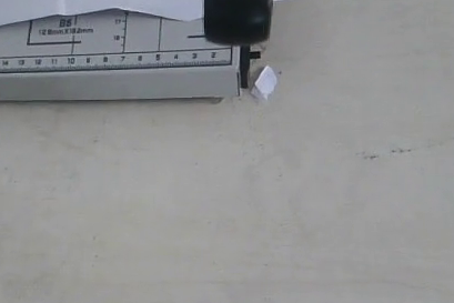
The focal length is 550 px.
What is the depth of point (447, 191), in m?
0.290
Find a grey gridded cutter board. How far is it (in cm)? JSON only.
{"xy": [106, 54], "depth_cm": 31.0}
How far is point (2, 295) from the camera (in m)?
0.326
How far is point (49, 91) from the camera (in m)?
0.333
